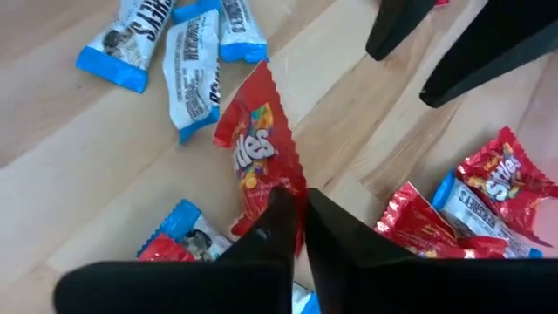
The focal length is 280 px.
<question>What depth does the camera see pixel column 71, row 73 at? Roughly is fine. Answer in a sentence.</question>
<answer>From the viewpoint of this photo, pixel column 71, row 73 is 15cm away.</answer>
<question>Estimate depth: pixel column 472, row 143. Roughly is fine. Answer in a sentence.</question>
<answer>Pixel column 472, row 143 sits 22cm from the camera.</answer>
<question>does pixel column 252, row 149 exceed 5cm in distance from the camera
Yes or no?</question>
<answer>Yes</answer>
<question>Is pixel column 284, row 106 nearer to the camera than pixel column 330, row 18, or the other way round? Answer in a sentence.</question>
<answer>When pixel column 330, row 18 and pixel column 284, row 106 are compared by distance to the camera, the closer is pixel column 284, row 106.</answer>
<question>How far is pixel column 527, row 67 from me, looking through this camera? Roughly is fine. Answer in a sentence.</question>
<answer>The estimated depth of pixel column 527, row 67 from the camera is 27cm.</answer>
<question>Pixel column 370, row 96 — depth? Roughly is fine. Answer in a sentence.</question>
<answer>The range from the camera to pixel column 370, row 96 is 20cm.</answer>
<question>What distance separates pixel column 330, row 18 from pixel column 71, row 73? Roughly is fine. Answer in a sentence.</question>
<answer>The actual distance between pixel column 330, row 18 and pixel column 71, row 73 is close to 18cm.</answer>
